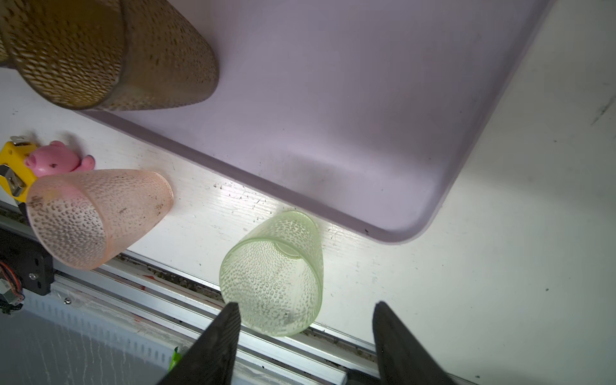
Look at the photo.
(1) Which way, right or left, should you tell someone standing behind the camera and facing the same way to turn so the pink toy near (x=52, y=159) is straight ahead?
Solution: Left
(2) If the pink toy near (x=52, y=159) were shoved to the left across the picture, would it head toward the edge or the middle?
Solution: The edge
